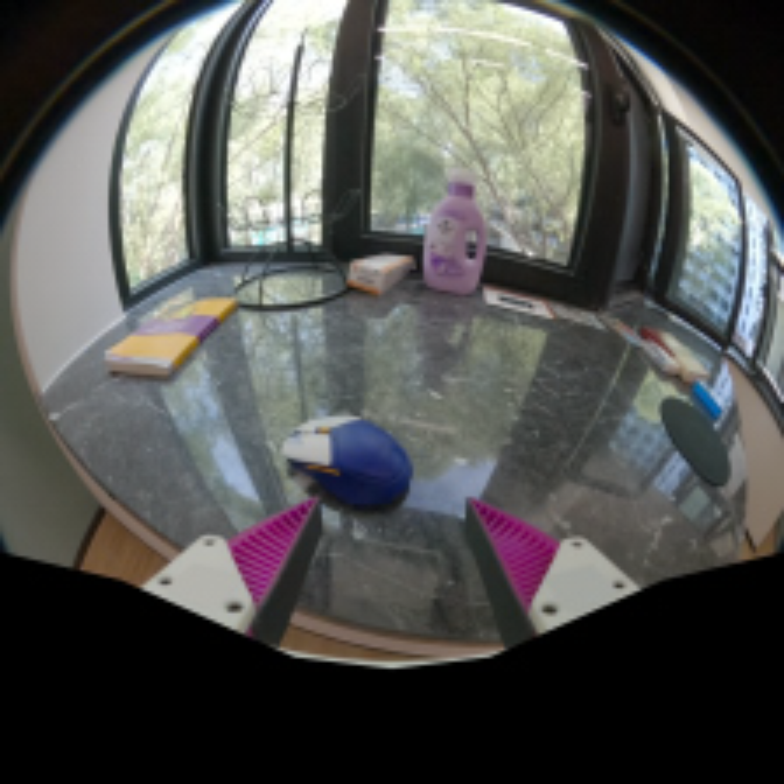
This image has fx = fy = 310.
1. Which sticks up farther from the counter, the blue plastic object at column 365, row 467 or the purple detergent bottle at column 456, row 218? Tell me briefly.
It's the purple detergent bottle.
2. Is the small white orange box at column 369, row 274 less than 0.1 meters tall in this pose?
yep
